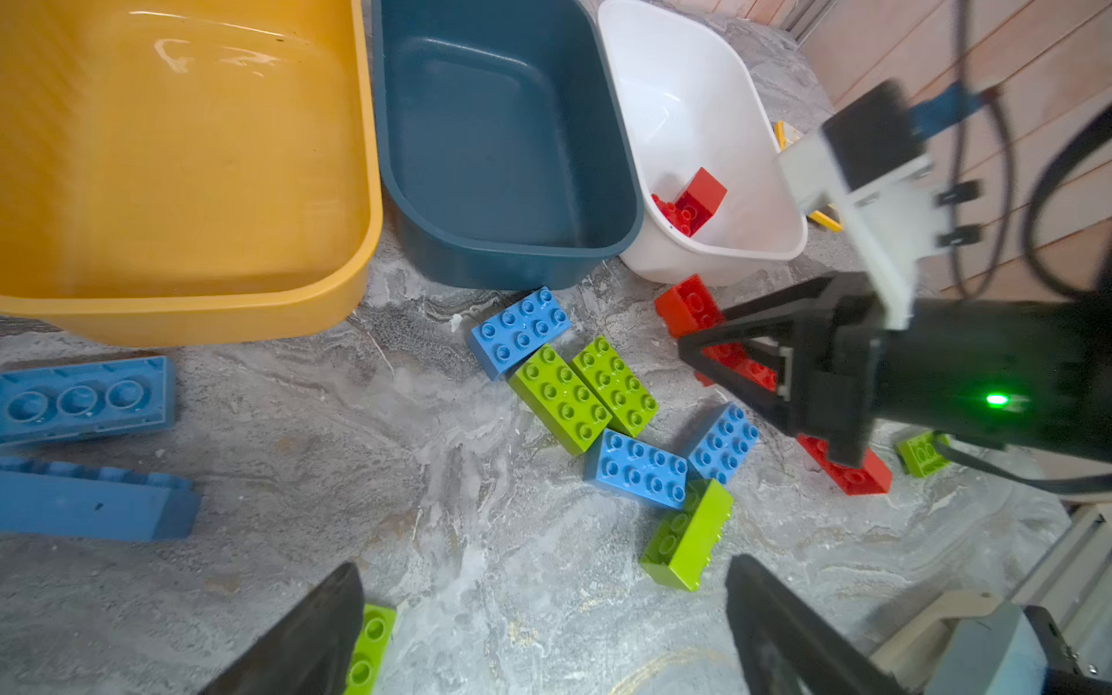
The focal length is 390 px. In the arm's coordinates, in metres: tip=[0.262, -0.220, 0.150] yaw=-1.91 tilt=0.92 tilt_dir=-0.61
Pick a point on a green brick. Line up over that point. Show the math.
Green brick: at (369, 646)
Going straight down, the gripper lands at: (459, 558)
Error right in the picture: about -0.040 m
Error up in the picture: about -0.034 m
Picture right, in the arm's axes = (cos(yaw), sin(yaw)) = (cos(-1.91), sin(-1.91)) = (-0.333, -0.943)
Picture up, in the arm's axes = (-sin(yaw), cos(yaw)) = (0.943, -0.333)
Move = error right * picture right + error up * picture up = -0.040 * (-0.333, -0.943) + (-0.034) * (0.943, -0.333) = (-0.019, 0.049) m
Target = tip + move = (0.262, -0.220) + (-0.019, 0.049) = (0.243, -0.171) m
Distance to move = sqrt((-0.019)^2 + 0.049^2) = 0.053 m
Lined up to begin with (within 0.02 m)? 0.053 >= 0.02, so no
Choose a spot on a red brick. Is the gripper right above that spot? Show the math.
Red brick: at (690, 304)
Going straight down, the gripper lands at: (459, 558)
Error right in the picture: about 0.160 m
Error up in the picture: about 0.163 m
Picture right, in the arm's axes = (cos(yaw), sin(yaw)) = (cos(-1.91), sin(-1.91)) = (-0.333, -0.943)
Picture up, in the arm's axes = (-sin(yaw), cos(yaw)) = (0.943, -0.333)
Move = error right * picture right + error up * picture up = 0.160 * (-0.333, -0.943) + 0.163 * (0.943, -0.333) = (0.100, -0.205) m
Target = tip + move = (0.262, -0.220) + (0.100, -0.205) = (0.362, -0.425) m
Distance to move = sqrt(0.100^2 + (-0.205)^2) = 0.228 m
Lined up (within 0.02 m)? 0.228 >= 0.02, so no
